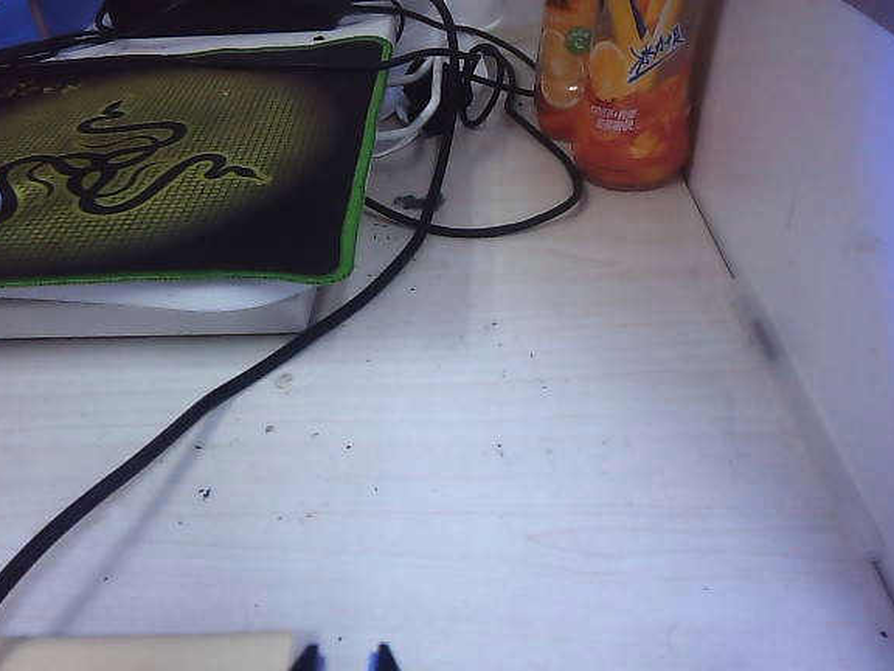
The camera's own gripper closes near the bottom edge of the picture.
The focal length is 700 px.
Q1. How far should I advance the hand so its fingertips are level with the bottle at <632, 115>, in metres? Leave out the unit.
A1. 0.340

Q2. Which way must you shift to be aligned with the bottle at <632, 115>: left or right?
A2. right

